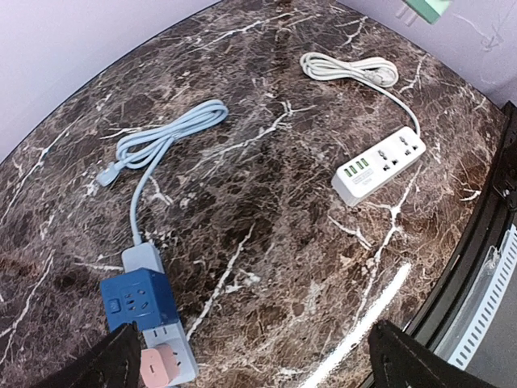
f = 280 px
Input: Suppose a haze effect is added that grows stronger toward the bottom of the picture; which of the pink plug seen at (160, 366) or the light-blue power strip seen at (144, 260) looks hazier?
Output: the pink plug
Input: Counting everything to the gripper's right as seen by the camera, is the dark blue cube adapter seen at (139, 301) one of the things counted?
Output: no
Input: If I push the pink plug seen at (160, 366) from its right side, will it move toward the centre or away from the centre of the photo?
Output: away from the centre
